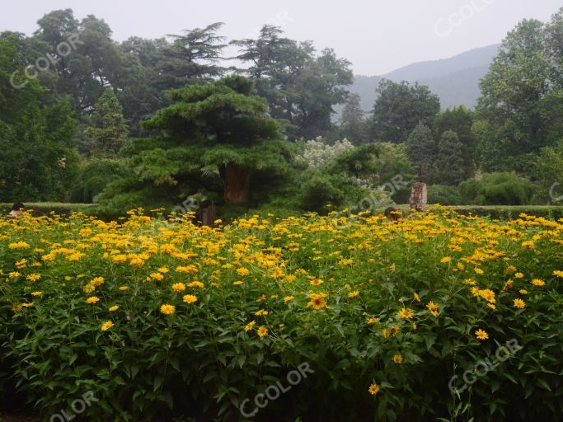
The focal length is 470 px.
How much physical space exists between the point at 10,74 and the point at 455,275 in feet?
58.9

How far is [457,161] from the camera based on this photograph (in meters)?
31.2

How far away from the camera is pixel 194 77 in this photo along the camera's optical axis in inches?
1166

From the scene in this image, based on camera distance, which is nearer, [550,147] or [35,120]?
[35,120]

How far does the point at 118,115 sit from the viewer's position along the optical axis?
26.4 m

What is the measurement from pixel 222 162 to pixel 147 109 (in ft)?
79.3

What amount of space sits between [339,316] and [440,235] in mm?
1343

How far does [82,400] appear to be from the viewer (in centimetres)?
270

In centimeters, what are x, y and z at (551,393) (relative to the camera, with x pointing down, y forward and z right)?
(104, 266, 154)

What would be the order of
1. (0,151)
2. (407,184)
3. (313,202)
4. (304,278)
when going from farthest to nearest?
(407,184) → (0,151) → (313,202) → (304,278)

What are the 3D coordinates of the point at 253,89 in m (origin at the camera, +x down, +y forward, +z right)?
(-3.15, 12.26, -0.72)

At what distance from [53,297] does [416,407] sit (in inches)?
90.8

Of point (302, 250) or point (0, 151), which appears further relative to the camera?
point (0, 151)

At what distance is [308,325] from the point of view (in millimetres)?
2654

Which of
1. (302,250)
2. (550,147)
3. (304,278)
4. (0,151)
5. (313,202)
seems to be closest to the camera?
(304,278)

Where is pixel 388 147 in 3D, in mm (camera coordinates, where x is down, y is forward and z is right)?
(-3783, 27882, 6349)

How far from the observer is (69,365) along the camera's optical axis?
2.78 metres

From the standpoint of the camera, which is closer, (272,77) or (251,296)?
(251,296)

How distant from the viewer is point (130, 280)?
3.03m

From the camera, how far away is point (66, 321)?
9.14 feet

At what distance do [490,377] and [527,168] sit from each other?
2615 centimetres

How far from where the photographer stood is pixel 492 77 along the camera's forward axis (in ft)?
89.7

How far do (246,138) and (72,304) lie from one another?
329 inches
